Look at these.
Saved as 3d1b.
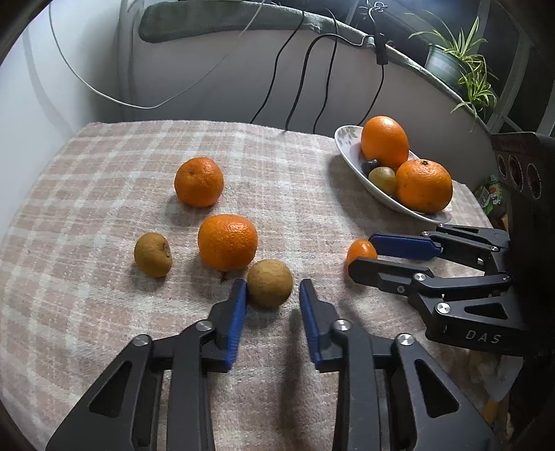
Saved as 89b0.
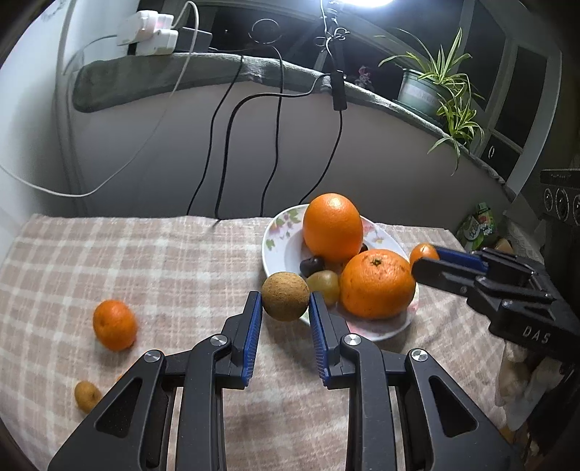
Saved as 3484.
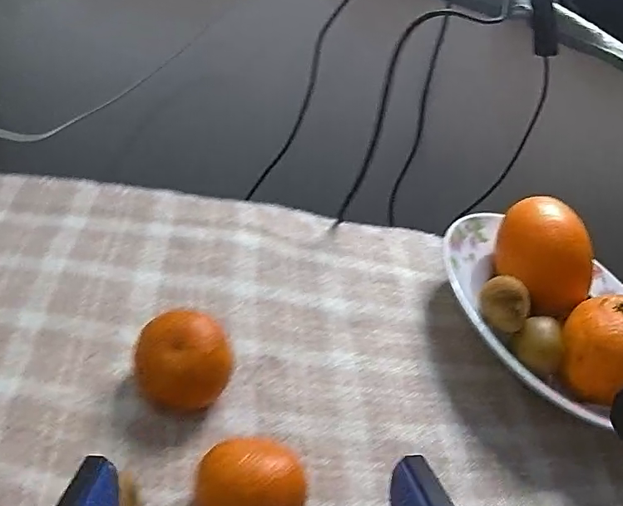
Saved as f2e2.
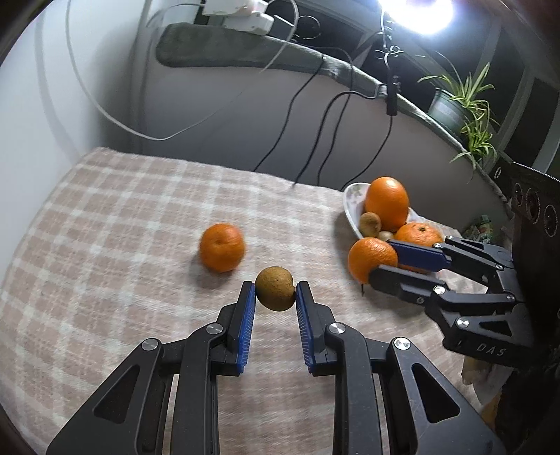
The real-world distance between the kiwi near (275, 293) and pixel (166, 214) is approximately 0.142 metres.
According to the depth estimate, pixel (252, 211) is 0.233 metres from the camera.
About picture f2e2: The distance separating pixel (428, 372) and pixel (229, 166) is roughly 0.442 metres.
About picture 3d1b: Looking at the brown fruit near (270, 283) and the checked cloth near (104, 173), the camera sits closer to the brown fruit.
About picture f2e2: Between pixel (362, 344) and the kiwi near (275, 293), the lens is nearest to pixel (362, 344).
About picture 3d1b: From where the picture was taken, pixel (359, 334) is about 0.070 metres away.
